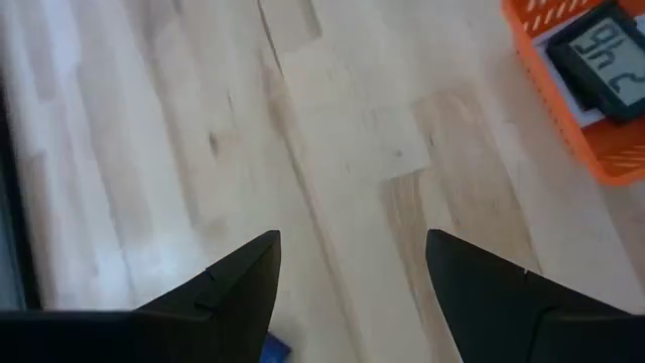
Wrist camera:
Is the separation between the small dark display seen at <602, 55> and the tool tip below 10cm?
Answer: No
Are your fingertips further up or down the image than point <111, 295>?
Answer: Up
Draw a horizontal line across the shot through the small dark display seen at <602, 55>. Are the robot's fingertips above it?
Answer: No
